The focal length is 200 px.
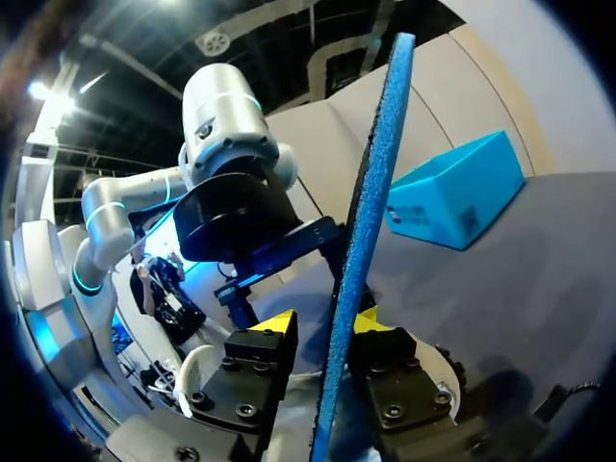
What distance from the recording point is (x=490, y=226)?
11.40 inches

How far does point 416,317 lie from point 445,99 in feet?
6.689

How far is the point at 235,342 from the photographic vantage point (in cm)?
7.5

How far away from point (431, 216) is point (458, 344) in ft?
0.847

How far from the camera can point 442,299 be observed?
239mm

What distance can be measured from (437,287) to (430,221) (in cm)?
15.1

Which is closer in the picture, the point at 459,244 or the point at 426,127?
the point at 459,244

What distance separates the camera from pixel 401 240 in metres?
0.537

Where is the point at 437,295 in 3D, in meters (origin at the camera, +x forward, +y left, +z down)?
(0.254, -0.170, 0.085)

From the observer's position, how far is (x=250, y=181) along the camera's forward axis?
0.112 metres

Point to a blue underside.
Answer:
[372, 212]

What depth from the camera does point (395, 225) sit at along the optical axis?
582 mm

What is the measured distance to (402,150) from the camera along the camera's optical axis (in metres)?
1.674

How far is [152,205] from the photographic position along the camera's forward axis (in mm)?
415

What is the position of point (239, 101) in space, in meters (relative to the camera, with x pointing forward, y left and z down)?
(0.164, 0.086, -0.141)

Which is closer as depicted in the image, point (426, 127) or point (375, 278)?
point (375, 278)

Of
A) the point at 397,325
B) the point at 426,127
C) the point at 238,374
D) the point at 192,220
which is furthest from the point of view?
the point at 426,127

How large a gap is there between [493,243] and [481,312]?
153 mm
